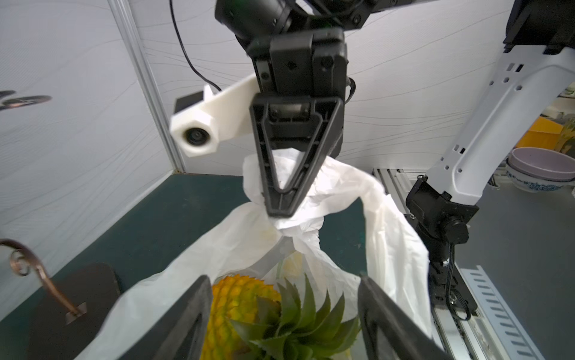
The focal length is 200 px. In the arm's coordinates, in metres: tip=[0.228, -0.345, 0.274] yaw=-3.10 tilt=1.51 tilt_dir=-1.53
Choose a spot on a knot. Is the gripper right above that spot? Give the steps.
Knot: pixel (292, 224)
Where the gripper would land: below the image
Offset right in the image: about 0.005 m
Offset up in the image: about 0.031 m
Image right, in the arm's axes = (cos(yaw), sin(yaw)) = (cos(-3.10), sin(-3.10)) = (-0.999, -0.042)
Image up, in the arm's axes = (-sin(yaw), cos(yaw)) = (0.042, -0.999)
Move = offset right * image right + offset up * image up = 0.005 * (-0.999, -0.042) + 0.031 * (0.042, -0.999) = (-0.004, -0.031) m
Goal = tip + move = (0.228, -0.345) + (-0.004, -0.031) = (0.224, -0.376) m
Distance to move = sqrt((-0.004)^2 + (-0.031)^2) = 0.031 m
Lined up (within 0.02 m)? 0.031 >= 0.02, so no
